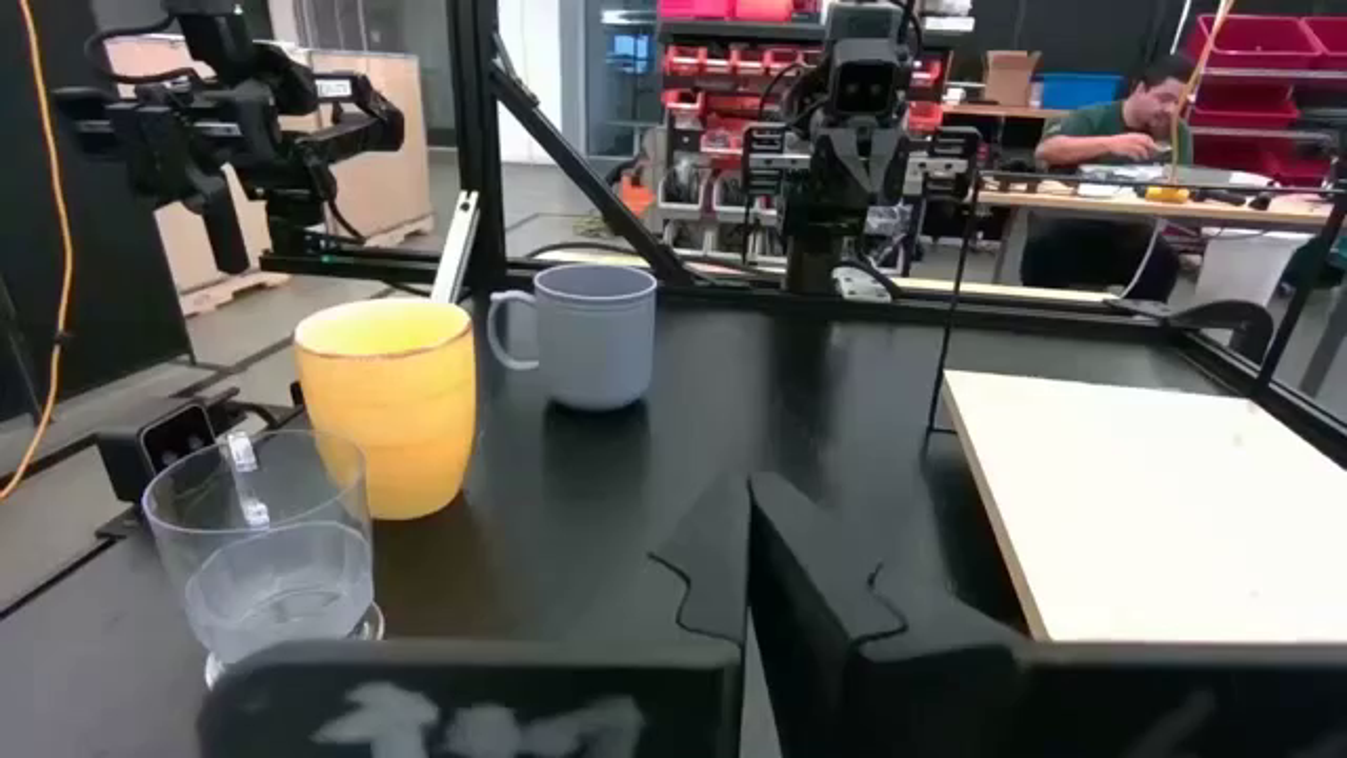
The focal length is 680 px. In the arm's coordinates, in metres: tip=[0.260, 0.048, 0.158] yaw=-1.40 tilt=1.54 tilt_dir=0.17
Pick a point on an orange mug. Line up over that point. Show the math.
Orange mug: at (386, 358)
Going straight down, the gripper lands: below the image
Error right in the image ≈ -0.144 m
Error up in the image ≈ 0.199 m
Image right, in the arm's axes = (cos(yaw), sin(yaw)) = (cos(-1.40), sin(-1.40)) = (0.170, -0.985)
Image up, in the arm's axes = (-sin(yaw), cos(yaw)) = (0.985, 0.170)
Move = error right × image right + error up × image up = -0.144 × (0.170, -0.985) + 0.199 × (0.985, 0.170) = (0.172, 0.176) m
Target = tip + move = (0.260, 0.048) + (0.172, 0.176) = (0.432, 0.224) m
Length of the move = √(0.172² + 0.176²) = 0.246 m
Lined up already (within 0.02 m)? 0.246 ≥ 0.02, so no
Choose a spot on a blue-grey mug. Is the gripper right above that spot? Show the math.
Blue-grey mug: at (592, 302)
Going straight down, the gripper lands: below the image
Error right in the image ≈ -0.065 m
Error up in the image ≈ 0.338 m
Image right, in the arm's axes = (cos(yaw), sin(yaw)) = (cos(-1.40), sin(-1.40)) = (0.170, -0.985)
Image up, in the arm's axes = (-sin(yaw), cos(yaw)) = (0.985, 0.170)
Move = error right × image right + error up × image up = -0.065 × (0.170, -0.985) + 0.338 × (0.985, 0.170) = (0.322, 0.121) m
Target = tip + move = (0.260, 0.048) + (0.322, 0.121) = (0.582, 0.169) m
Length of the move = √(0.322² + 0.121²) = 0.344 m
Lined up (within 0.02 m)? 0.344 ≥ 0.02, so no
